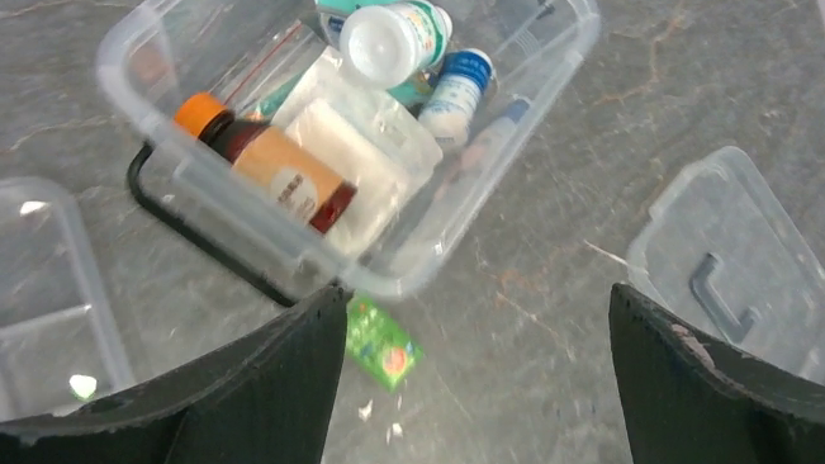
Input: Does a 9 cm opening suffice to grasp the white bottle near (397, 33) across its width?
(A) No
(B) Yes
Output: B
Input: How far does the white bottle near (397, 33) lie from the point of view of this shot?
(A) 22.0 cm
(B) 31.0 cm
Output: B
